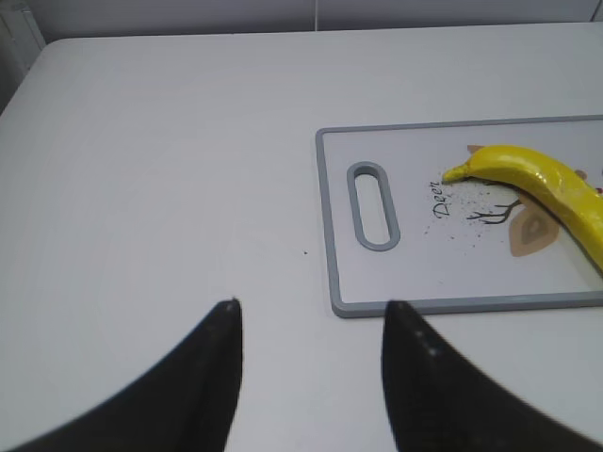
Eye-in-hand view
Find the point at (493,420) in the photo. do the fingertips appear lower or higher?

The fingertips are higher in the photo.

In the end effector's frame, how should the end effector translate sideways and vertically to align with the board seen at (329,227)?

It's 0.8 inches right and 3.7 inches down in the gripper's frame.

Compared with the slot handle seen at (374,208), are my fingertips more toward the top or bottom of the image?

The fingertips are nearer the bottom of the image than the slot handle seen at (374,208).

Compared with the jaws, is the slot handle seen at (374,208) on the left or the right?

Easy: right.

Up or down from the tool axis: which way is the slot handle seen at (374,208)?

Move down.

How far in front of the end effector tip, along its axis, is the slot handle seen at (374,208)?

Around 12.7 inches to go.

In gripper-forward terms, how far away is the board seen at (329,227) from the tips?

Close to 12.0 inches.

